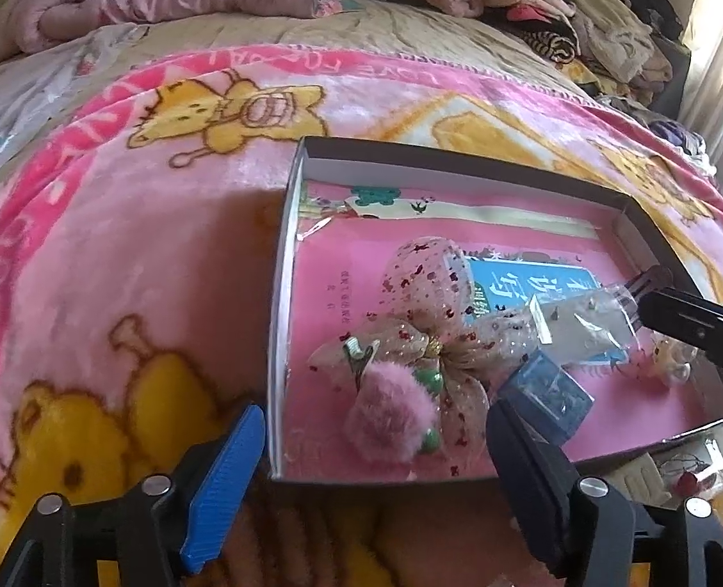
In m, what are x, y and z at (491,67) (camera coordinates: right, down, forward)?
(0.275, -0.492, 0.719)

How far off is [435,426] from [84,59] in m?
0.874

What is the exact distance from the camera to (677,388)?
0.677 feet

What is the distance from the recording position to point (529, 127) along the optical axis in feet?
1.517

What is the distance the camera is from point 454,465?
151 millimetres

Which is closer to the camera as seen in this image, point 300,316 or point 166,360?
point 166,360

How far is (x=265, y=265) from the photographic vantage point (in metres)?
0.226

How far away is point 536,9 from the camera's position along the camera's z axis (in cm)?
113.2

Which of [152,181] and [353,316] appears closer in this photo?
[353,316]

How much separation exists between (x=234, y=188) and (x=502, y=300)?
201 millimetres

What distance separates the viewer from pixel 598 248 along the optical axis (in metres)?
0.294

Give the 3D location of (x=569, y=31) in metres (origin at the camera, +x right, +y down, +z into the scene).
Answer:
(0.822, -1.071, 1.166)

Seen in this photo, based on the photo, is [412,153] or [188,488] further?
[412,153]

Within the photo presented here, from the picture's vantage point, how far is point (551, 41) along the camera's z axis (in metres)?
1.172

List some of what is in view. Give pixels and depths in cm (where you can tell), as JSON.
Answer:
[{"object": "shallow grey box", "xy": [288, 262]}, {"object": "small blue case", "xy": [546, 392], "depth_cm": 16.4}, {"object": "clear earring card packet", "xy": [581, 318]}, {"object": "pink pom-pom clip", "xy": [389, 405], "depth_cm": 14.1}, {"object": "sequined bow", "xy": [431, 313], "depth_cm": 18.2}]

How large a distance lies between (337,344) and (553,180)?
0.793ft

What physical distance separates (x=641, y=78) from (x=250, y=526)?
6.425 ft

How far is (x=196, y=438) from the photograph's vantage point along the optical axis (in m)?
0.154
